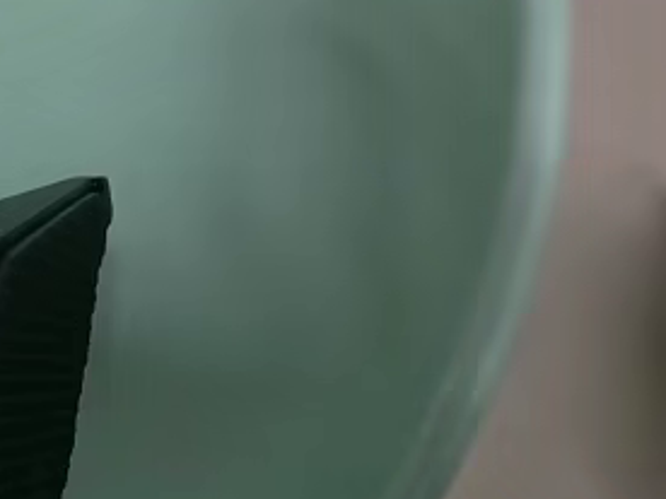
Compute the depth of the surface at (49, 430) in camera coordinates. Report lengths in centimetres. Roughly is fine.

8 centimetres

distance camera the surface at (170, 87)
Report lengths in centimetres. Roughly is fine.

13 centimetres

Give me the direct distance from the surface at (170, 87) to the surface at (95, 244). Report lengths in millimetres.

41 millimetres

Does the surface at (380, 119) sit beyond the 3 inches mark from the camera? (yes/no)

Yes

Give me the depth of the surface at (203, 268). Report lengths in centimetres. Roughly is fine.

12 centimetres

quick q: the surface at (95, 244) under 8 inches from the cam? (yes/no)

Yes

